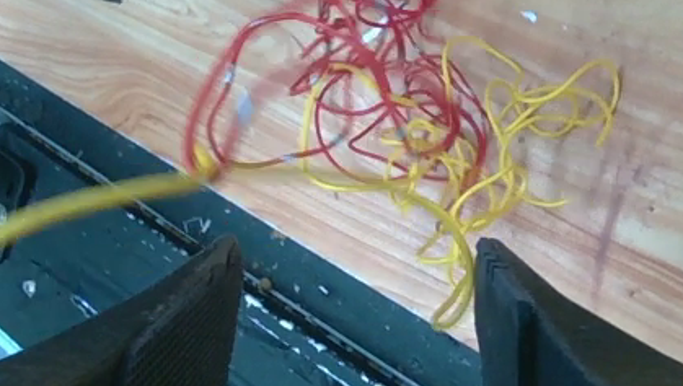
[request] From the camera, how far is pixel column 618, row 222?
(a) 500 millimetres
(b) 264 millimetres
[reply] (b)
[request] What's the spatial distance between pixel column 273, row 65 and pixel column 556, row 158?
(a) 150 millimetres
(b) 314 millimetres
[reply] (a)
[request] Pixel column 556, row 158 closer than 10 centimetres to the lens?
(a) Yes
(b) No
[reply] (b)
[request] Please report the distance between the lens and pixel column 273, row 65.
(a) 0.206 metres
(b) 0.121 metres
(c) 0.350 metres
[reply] (c)
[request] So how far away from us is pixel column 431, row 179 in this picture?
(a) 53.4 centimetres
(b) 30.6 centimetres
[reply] (b)
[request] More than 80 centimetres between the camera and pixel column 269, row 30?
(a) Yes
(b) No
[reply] (b)
